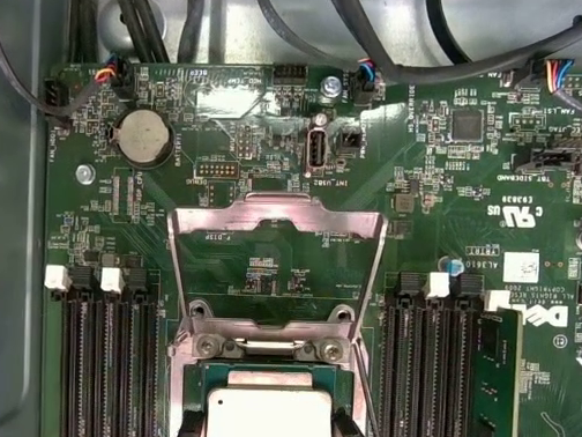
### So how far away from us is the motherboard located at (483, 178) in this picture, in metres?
0.174 metres.

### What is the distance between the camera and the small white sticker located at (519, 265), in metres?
0.174 metres.

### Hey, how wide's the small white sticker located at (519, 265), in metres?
0.013 metres.

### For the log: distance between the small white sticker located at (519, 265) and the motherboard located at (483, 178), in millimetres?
36 millimetres.

